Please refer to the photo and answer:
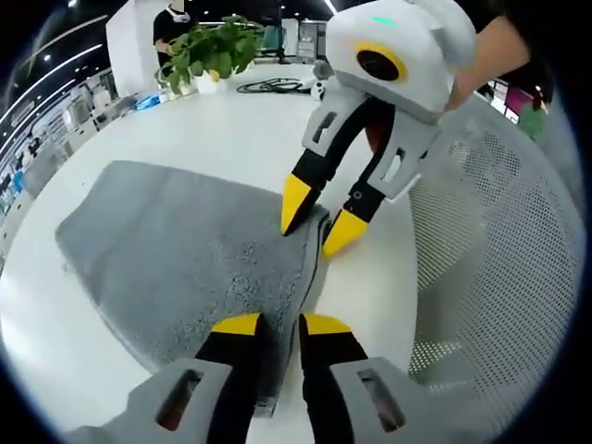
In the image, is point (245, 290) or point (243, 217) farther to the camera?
point (243, 217)

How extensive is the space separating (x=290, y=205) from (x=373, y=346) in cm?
12.3

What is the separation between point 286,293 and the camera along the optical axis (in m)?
0.13

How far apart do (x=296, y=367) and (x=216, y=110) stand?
0.50 meters

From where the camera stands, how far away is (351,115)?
0.390 feet

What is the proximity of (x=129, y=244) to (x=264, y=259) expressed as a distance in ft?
0.44

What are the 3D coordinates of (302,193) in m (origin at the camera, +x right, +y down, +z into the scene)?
(0.010, -0.023, 0.144)

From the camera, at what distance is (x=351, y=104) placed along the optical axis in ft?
0.38

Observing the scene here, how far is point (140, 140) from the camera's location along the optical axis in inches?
12.94

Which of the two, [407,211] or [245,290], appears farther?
[407,211]

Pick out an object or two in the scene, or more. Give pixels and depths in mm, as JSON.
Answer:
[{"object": "white worktop", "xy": [222, 129], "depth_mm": 311}]

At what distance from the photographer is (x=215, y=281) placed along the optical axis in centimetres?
13.2

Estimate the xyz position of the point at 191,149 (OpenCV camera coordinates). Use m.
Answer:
(-0.158, -0.121, 0.270)

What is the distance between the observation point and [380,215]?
0.19m

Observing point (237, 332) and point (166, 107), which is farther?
point (166, 107)

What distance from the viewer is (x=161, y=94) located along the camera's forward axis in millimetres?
532

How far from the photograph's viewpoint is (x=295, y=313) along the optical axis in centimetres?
12.2

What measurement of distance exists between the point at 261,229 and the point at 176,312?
0.10m
